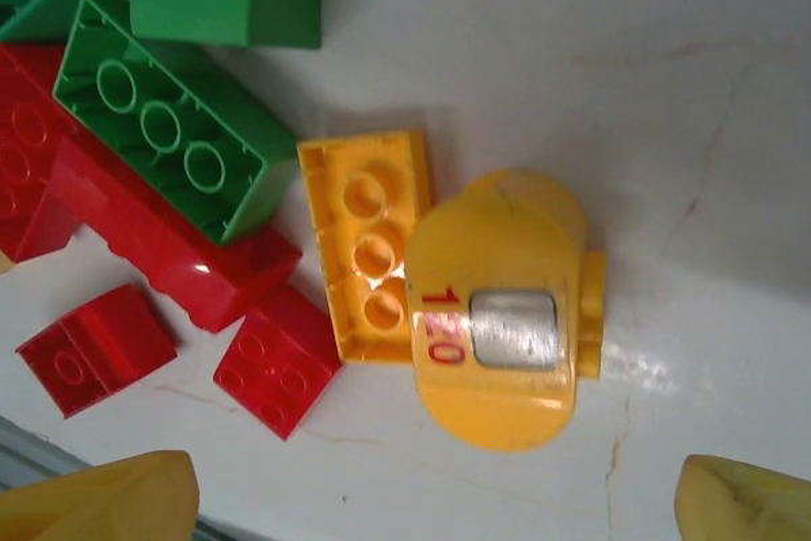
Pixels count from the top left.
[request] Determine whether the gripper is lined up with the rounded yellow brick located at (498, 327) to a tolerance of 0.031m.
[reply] Yes
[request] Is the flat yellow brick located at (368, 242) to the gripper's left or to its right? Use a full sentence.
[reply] Compared with the jaws, the flat yellow brick located at (368, 242) is off to the left.
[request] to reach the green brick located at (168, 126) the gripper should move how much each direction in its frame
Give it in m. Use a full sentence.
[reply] Along the gripper's own axes, the green brick located at (168, 126) is offset from the fingertips by 0.073m left, 0.047m up and 0.078m forward.
